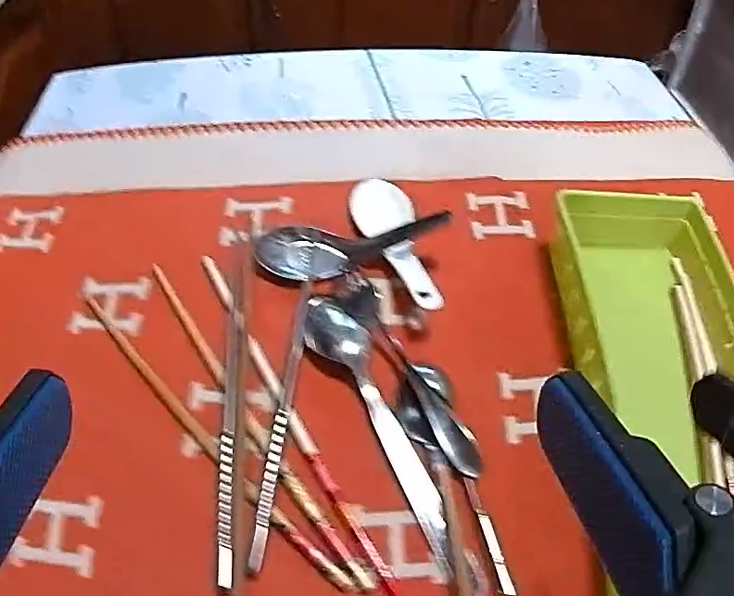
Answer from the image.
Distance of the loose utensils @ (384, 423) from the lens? 30.3 centimetres.
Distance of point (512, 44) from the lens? 88.7 centimetres.
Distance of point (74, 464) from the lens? 27.8 centimetres.
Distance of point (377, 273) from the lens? 37.3 centimetres.
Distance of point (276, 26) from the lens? 81.2 centimetres.
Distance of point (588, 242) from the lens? 38.8 centimetres.
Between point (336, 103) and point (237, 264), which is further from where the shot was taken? Point (336, 103).
